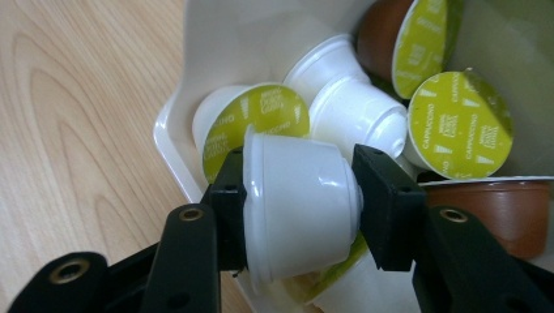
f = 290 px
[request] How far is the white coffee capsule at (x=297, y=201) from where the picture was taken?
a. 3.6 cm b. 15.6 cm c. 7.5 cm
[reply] c.
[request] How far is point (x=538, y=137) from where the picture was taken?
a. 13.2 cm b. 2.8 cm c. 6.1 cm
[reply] a.
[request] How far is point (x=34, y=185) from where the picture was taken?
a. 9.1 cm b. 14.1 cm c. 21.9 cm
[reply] b.
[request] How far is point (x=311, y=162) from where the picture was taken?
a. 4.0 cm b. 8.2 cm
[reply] b.
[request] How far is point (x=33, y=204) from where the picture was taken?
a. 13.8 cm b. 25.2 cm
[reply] a.
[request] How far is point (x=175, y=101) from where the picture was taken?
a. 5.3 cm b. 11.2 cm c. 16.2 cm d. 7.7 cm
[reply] b.
